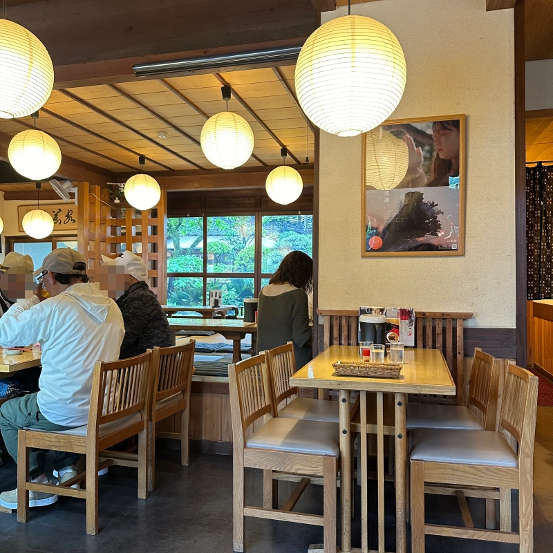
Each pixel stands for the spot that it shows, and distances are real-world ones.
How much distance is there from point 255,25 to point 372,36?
5.34 feet

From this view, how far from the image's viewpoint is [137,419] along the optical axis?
283 centimetres

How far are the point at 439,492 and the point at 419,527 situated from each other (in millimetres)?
340

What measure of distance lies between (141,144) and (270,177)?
188cm

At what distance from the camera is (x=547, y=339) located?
21.3 feet

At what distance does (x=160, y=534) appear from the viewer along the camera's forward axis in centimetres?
244

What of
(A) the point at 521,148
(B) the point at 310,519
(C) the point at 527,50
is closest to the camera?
(B) the point at 310,519

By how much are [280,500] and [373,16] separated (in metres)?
3.04

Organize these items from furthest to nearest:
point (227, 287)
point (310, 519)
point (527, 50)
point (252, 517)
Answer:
point (227, 287), point (527, 50), point (252, 517), point (310, 519)

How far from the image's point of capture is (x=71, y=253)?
284cm

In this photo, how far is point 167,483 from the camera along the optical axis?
3.07m

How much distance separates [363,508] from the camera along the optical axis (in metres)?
2.15

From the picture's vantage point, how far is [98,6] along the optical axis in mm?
3891

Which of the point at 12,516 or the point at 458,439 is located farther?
the point at 12,516

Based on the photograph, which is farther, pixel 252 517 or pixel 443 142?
pixel 443 142

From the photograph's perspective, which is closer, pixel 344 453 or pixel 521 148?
pixel 344 453

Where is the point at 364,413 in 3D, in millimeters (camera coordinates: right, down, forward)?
(376, 586, 2172)

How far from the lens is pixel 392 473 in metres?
3.04

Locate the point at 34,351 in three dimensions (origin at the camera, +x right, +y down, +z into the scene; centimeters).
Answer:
(-153, 47, 321)

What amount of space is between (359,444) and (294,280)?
1170mm

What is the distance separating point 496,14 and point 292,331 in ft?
7.66

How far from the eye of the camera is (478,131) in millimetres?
3096

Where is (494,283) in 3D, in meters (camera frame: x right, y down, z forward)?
(1.32, 0.04, 3.07)
